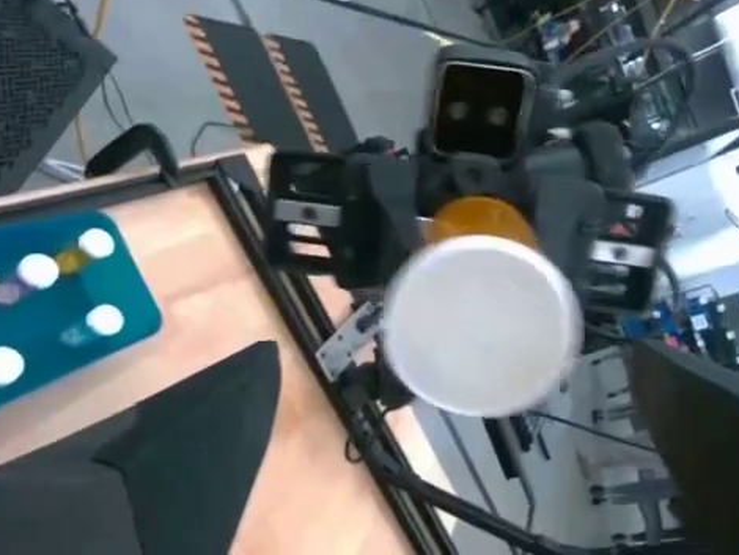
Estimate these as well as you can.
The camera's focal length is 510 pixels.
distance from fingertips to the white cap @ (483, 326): 1 centimetre.
